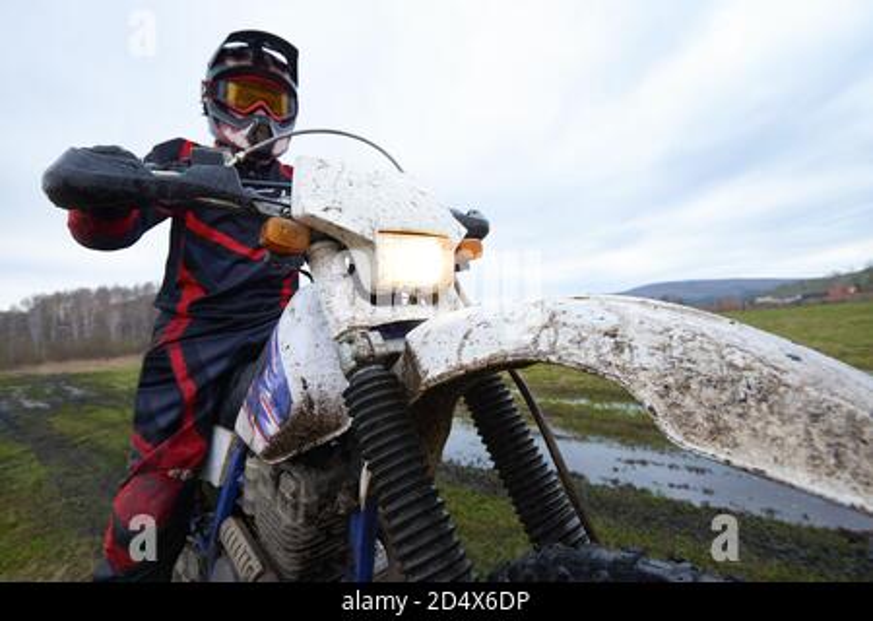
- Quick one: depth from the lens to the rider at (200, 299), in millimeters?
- 1542 millimeters
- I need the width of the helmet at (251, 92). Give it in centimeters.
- 24.2 centimeters
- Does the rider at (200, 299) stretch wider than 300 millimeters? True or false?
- true
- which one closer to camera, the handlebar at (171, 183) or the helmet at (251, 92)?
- the handlebar
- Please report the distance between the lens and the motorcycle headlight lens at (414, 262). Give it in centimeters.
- 109.1 centimeters
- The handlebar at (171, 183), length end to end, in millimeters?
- 785 millimeters
